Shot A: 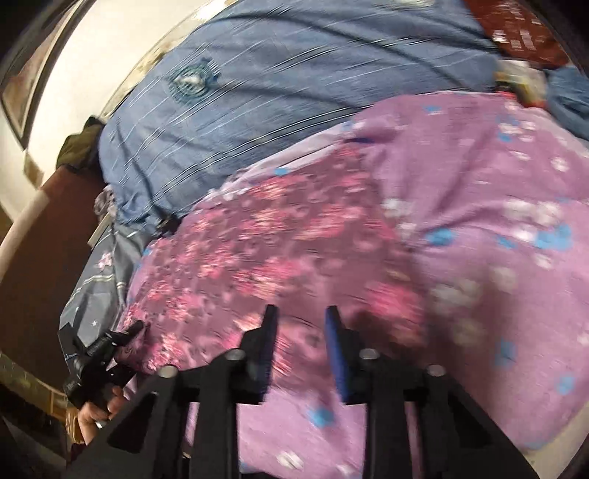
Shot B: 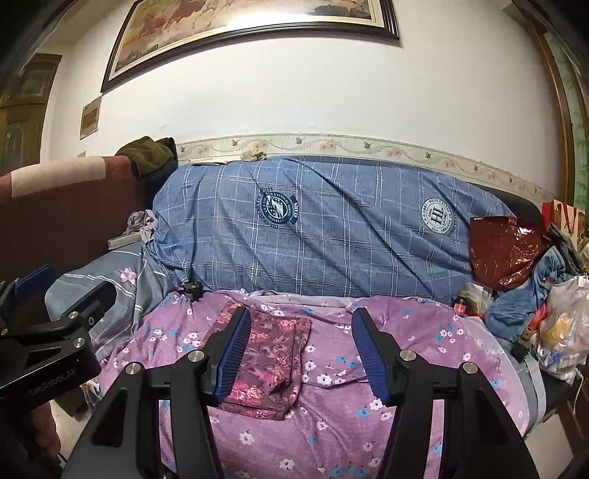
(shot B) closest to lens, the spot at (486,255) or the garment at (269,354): the garment at (269,354)
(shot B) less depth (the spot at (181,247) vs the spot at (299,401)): the spot at (299,401)
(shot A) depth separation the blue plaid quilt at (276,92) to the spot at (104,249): 14.0 cm
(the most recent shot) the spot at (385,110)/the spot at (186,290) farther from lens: the spot at (385,110)
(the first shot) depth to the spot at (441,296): 14.3 cm
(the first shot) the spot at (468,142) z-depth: 20.0 cm
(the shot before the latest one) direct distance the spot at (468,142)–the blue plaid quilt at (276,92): 34.9 cm
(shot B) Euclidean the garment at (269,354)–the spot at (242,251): 37.5 cm
